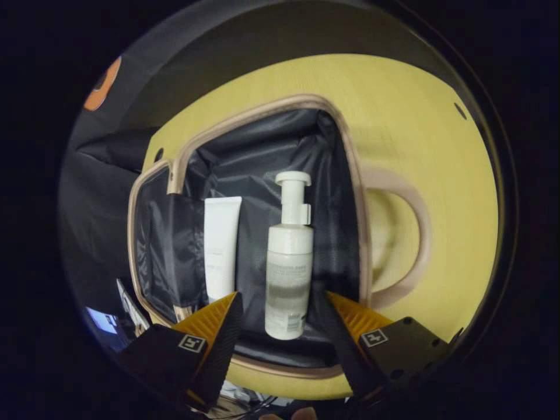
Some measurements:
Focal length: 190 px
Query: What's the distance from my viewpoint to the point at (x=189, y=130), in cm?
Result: 35.9 cm.
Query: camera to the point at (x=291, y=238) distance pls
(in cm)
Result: 14.4 cm.
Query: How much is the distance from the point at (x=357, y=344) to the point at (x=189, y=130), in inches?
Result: 18.3 in.
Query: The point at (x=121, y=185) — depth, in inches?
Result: 18.8 in.
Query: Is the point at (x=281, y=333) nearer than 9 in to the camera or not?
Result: Yes.
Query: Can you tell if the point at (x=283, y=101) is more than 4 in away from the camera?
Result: Yes.
